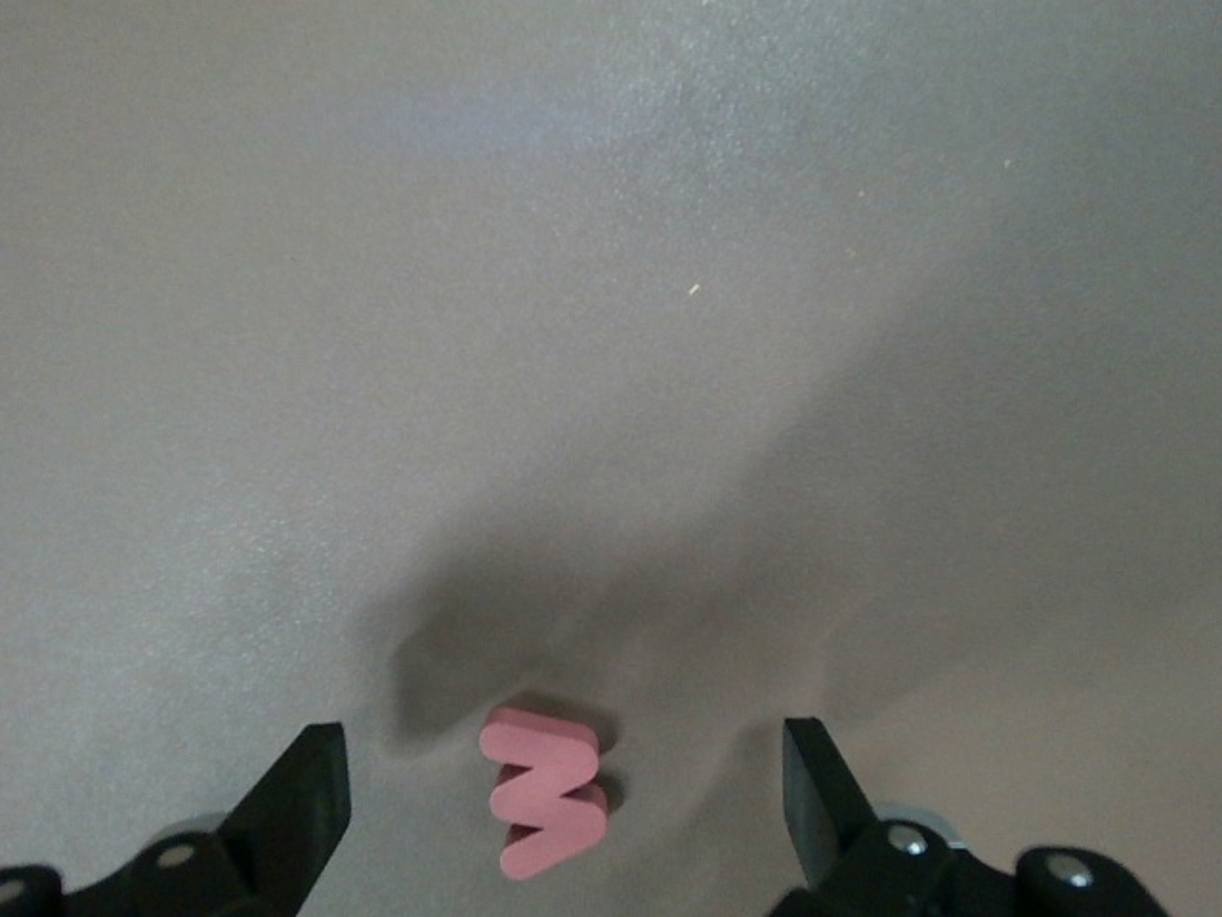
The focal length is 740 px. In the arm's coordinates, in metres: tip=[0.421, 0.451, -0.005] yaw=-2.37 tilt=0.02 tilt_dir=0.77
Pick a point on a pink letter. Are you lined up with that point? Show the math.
Pink letter: at (552, 791)
Where the gripper would land: (566, 730)
Offset right in the picture ≈ -0.003 m
Offset up in the picture ≈ -0.010 m
Picture right, in the arm's axes = (cos(yaw), sin(yaw)) = (cos(-2.37), sin(-2.37)) = (-0.717, -0.697)
Picture up, in the arm's axes = (-sin(yaw), cos(yaw)) = (0.697, -0.717)
Move = offset right × picture right + offset up × picture up = -0.003 × (-0.717, -0.697) + (-0.010) × (0.697, -0.717) = (-0.005, 0.009) m
Target = tip + move = (0.421, 0.451) + (-0.005, 0.009) = (0.416, 0.460) m
Length of the move = √((-0.005)² + 0.009²) = 0.010 m
Lined up (within 0.02 m)? 0.010 < 0.02, so yes
